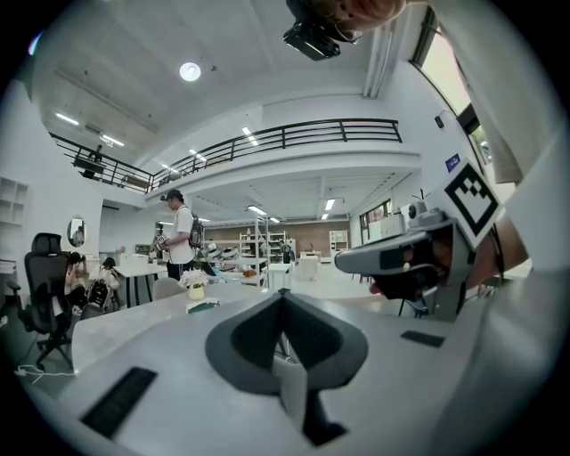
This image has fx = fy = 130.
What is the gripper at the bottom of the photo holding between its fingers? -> Nothing
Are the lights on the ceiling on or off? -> On
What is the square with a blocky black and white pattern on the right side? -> A visual tracking marker
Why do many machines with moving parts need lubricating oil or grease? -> It reduces friction and wear between parts that rub against each other.
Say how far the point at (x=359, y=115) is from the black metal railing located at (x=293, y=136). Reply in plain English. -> About 1.80 meters, straight-line.
